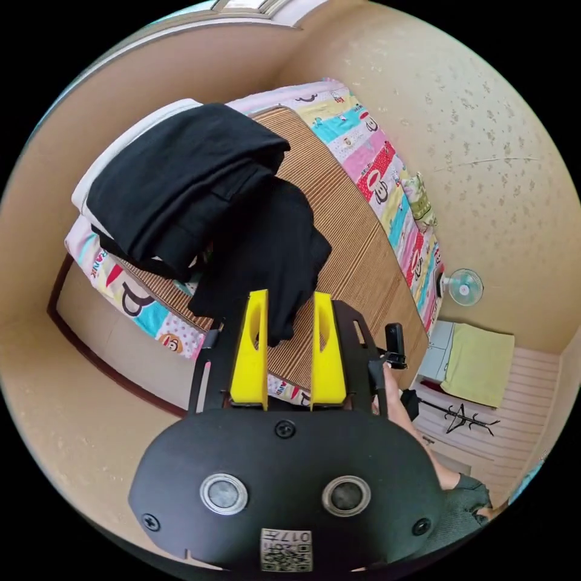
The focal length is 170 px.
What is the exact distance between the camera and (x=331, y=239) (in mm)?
600

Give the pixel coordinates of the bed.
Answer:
(387, 175)
